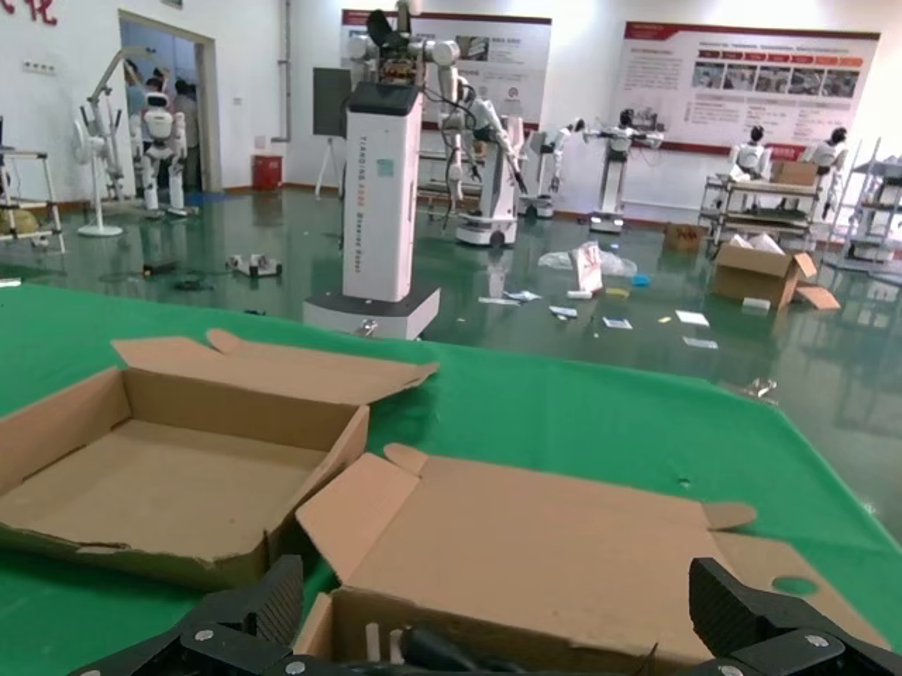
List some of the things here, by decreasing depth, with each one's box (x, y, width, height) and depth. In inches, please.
1. red box: [252, 155, 31, 35], 276.6 in
2. white mobile robot: [520, 118, 66, 102], 269.7 in
3. white humanoid robot: [583, 108, 81, 126], 260.3 in
4. wall poster board: [340, 10, 212, 118], 258.1 in
5. wall poster board: [614, 23, 265, 136], 241.1 in
6. metal cart: [699, 175, 123, 70], 231.5 in
7. white humanoid robot: [729, 125, 43, 55], 228.8 in
8. white humanoid robot: [441, 77, 85, 171], 221.5 in
9. white humanoid robot: [802, 127, 46, 91], 216.8 in
10. white humanoid robot: [130, 93, 57, 124], 211.7 in
11. clear plastic bag: [538, 251, 100, 28], 192.4 in
12. open brown cardboard box: [713, 244, 127, 66], 172.3 in
13. white mobile robot: [227, 255, 56, 24], 156.6 in
14. metal cart: [0, 145, 65, 109], 152.0 in
15. white humanoid robot: [304, 0, 155, 339], 104.9 in
16. open brown cardboard box: [0, 331, 437, 256], 18.6 in
17. open brown cardboard box: [295, 446, 590, 227], 13.2 in

